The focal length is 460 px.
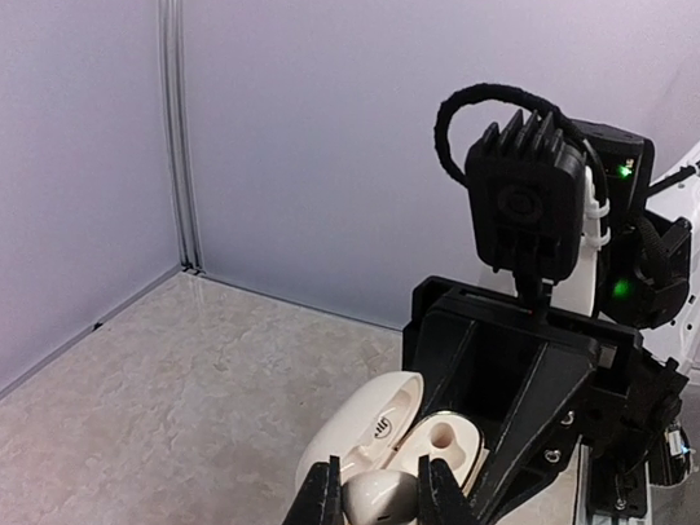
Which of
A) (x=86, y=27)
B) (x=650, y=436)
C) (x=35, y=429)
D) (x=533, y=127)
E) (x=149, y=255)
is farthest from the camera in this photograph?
(x=149, y=255)

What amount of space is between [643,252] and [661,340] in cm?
20.2

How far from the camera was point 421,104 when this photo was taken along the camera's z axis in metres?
0.591

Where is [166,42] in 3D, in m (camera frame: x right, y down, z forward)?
(-0.322, -0.378, 0.686)

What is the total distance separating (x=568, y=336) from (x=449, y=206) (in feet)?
1.641

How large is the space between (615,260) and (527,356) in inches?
4.93

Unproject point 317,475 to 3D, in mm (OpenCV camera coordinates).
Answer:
(-7, 42, 84)

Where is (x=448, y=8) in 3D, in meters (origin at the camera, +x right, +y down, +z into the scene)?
(0.124, -0.329, 0.519)

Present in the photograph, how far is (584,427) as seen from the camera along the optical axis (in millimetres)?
160

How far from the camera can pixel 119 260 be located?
2.384 feet

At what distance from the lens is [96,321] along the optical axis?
0.687 meters

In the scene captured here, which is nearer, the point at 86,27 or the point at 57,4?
the point at 57,4

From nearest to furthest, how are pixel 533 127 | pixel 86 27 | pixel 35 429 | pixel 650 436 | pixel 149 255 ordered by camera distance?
pixel 533 127, pixel 650 436, pixel 35 429, pixel 86 27, pixel 149 255

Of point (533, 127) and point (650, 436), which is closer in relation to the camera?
point (533, 127)

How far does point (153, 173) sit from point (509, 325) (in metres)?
0.747

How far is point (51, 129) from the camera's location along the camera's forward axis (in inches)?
21.28

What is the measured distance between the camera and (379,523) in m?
0.084

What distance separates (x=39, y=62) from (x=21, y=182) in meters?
0.168

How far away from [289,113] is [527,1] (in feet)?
1.261

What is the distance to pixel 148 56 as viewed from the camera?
67.2 centimetres

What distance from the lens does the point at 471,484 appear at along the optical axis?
12.0cm

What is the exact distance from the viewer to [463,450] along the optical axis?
4.66 inches

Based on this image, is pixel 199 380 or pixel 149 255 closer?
pixel 199 380
